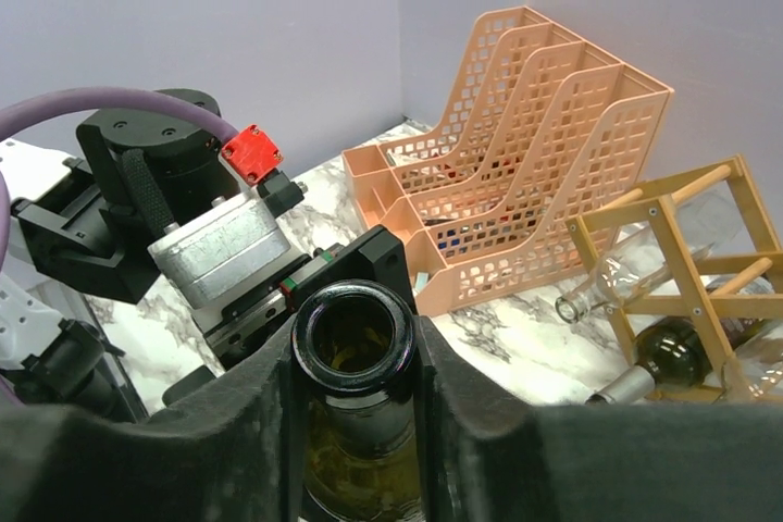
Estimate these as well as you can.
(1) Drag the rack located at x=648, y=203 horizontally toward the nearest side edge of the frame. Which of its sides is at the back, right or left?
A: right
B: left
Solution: B
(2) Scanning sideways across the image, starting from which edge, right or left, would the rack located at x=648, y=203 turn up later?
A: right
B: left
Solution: B
